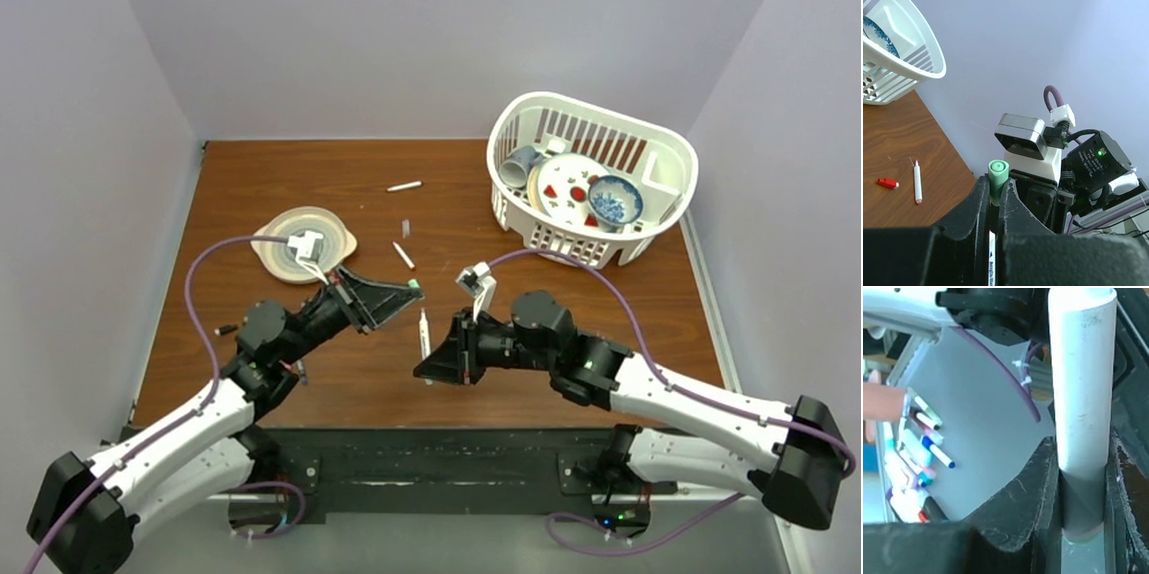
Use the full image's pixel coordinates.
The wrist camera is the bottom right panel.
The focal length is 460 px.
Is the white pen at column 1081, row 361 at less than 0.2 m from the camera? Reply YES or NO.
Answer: YES
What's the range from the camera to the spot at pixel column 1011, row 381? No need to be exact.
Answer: 55 cm
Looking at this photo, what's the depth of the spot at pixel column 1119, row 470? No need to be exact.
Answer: 11 cm
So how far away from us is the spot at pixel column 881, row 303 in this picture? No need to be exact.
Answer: 41 cm
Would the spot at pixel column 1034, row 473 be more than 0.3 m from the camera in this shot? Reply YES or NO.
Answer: NO
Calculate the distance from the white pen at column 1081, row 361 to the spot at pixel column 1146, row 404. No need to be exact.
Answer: 31 cm
